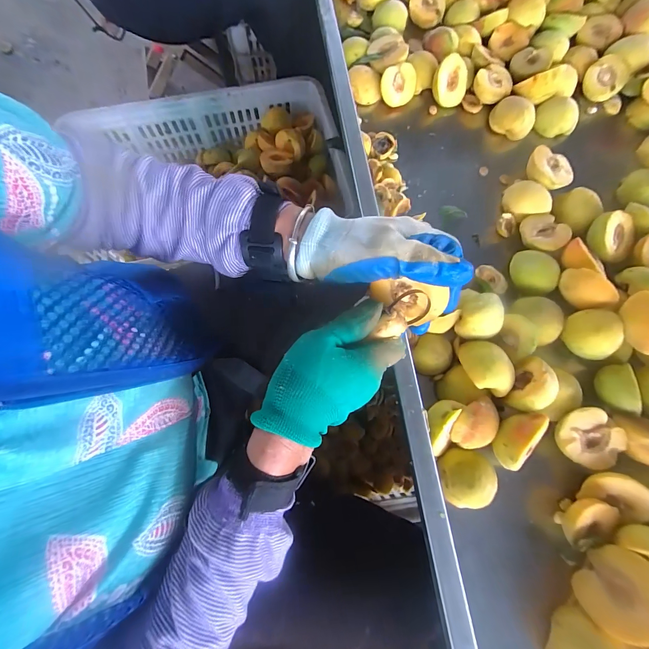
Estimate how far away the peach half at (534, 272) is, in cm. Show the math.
Endpoints: (508, 272), (560, 272)
Real span: about 6.8 cm
Span in pixels = 560 - 508 = 52 px
Focal length: about 320 px
Depth = focal length * real span / span in pixels = 320 * 6.8 / 52 = 41.8 cm
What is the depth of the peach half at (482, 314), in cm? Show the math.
Endpoints: (456, 322), (503, 322)
Real span: about 5.4 cm
Span in pixels = 503 - 456 = 47 px
Depth = focal length * real span / span in pixels = 320 * 5.4 / 47 = 36.8 cm
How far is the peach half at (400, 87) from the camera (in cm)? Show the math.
Endpoints: (399, 63), (399, 107)
Real span: about 6.7 cm
Span in pixels = 107 - 63 = 44 px
Depth = focal length * real span / span in pixels = 320 * 6.7 / 44 = 48.7 cm
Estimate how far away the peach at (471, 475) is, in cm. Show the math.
Endpoints: (466, 450), (466, 509)
Real span: about 6.3 cm
Span in pixels = 509 - 450 = 59 px
Depth = focal length * real span / span in pixels = 320 * 6.3 / 59 = 34.2 cm
